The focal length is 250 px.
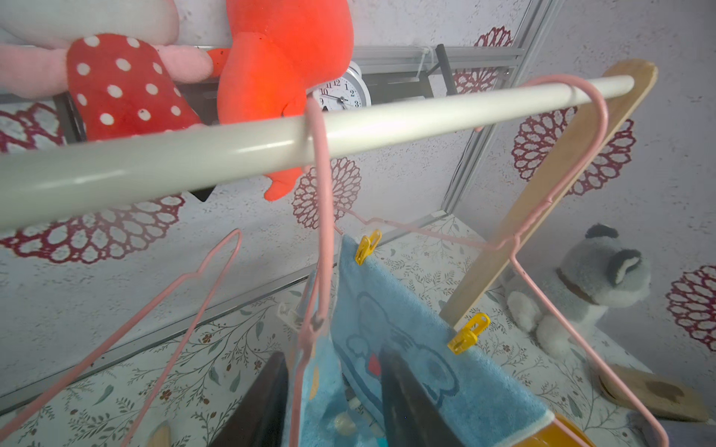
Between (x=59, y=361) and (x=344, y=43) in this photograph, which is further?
(x=59, y=361)

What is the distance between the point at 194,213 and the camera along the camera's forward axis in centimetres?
38.4

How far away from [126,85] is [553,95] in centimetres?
27.2

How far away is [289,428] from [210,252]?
1.256ft

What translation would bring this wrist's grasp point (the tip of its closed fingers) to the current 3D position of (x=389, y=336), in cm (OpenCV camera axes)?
(6.5, 9.6, 24.3)

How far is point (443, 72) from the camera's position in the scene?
1.322 ft

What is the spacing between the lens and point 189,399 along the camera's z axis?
15.55 inches

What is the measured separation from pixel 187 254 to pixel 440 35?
0.565m

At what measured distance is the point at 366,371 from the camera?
1.330 feet

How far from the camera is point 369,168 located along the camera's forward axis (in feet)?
1.800

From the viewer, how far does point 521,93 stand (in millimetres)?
109

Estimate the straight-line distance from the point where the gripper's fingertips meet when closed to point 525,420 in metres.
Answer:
0.217

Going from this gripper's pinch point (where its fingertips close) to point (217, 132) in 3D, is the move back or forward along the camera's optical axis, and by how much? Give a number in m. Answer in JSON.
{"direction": "back", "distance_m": 0.034}

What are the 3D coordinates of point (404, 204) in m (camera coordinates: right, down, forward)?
(0.178, -0.045, 0.700)

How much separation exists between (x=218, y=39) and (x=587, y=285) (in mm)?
658

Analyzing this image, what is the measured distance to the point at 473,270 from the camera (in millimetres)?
309

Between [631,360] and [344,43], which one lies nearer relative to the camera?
[344,43]

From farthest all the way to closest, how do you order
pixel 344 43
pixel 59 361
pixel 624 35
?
pixel 624 35, pixel 59 361, pixel 344 43

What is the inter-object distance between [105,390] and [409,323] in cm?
48.2

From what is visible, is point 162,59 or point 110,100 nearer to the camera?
point 110,100

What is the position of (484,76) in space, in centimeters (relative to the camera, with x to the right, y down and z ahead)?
(31.8, -30.0, 55.0)

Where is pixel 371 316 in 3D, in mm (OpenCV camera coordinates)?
(44, 128, 357)

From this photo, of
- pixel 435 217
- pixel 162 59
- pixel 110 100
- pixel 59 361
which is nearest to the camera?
pixel 110 100

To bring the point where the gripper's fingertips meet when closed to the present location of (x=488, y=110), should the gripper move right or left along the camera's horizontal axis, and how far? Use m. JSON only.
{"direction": "right", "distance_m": 0.059}

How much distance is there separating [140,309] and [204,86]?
1.256 feet

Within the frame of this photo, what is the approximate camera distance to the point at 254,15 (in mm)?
213

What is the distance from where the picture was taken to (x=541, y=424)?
19.9cm
